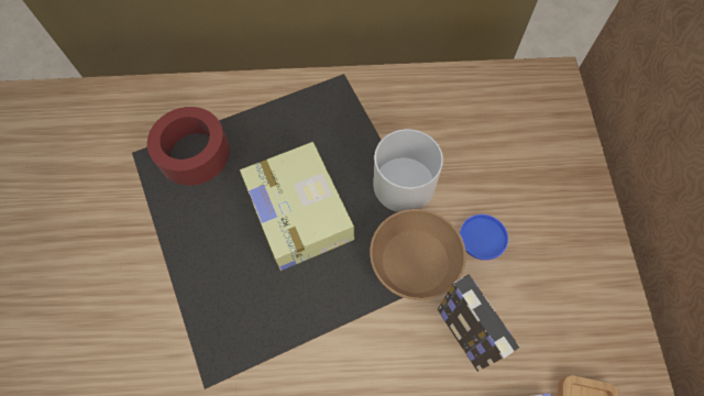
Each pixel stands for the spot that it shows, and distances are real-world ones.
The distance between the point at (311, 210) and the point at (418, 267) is 17.3 centimeters.
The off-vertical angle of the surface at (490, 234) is 90°.
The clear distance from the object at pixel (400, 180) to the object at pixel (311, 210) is 6.0 centimeters.
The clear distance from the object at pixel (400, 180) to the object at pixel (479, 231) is 6.1 centimeters.
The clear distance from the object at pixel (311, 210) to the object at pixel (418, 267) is 2.9 centimeters.
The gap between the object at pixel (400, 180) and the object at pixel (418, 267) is 1.1 centimeters.
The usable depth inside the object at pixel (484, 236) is 0.8 centimeters.
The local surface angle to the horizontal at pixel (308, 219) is 0°.
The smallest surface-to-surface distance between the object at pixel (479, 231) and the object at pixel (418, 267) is 1.5 centimeters.
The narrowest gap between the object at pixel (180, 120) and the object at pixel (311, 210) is 5.1 centimeters.
